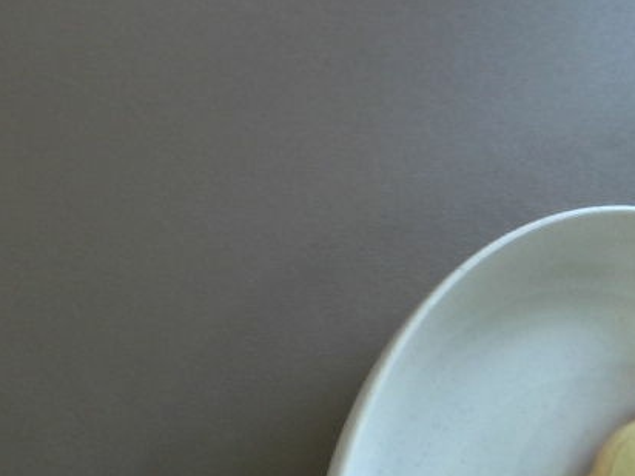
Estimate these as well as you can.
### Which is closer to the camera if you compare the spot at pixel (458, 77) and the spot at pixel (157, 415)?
The spot at pixel (157, 415) is nearer.

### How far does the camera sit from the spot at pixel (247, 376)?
6.8 inches from the camera.

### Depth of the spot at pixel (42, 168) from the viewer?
It's roughly 6.5 inches from the lens.

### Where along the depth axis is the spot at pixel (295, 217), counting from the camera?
It's about 7.4 inches away.

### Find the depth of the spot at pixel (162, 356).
Roughly 6.6 inches from the viewpoint.

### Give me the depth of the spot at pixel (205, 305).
I'd estimate 6.8 inches.

